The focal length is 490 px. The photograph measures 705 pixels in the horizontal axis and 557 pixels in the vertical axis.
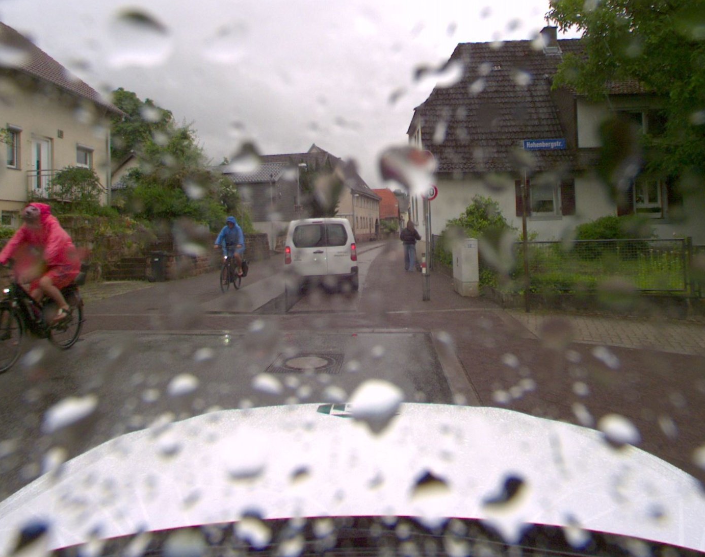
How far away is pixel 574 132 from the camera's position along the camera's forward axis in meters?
17.4

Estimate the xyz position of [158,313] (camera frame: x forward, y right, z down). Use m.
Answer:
(8.47, -3.27, 0.55)

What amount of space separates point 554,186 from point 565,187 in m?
0.42

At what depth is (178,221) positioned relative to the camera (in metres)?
20.4

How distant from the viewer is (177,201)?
20421 mm

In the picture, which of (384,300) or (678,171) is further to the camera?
(678,171)

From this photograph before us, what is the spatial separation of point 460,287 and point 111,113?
56.2ft

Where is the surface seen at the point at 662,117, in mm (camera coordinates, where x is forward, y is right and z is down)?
(17013, 11017, -5650)

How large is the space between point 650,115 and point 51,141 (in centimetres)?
2110

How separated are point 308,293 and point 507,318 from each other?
5158mm

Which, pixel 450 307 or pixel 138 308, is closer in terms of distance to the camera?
pixel 450 307

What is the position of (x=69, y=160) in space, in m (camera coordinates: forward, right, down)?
(17.60, -10.34, -4.26)

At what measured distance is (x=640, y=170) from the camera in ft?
54.6

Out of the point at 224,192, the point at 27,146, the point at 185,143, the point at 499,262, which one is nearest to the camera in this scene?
the point at 499,262

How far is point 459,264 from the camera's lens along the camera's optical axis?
9788 millimetres

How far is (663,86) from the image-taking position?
1400 centimetres

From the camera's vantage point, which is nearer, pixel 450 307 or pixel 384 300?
pixel 450 307

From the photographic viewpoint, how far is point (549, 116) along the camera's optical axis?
18.2 metres

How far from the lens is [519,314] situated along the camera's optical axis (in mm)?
7590

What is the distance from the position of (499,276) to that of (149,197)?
1650cm

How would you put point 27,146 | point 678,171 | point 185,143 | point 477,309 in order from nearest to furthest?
1. point 477,309
2. point 678,171
3. point 27,146
4. point 185,143

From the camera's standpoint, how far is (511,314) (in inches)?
318

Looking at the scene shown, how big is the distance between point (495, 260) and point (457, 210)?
28.1 feet
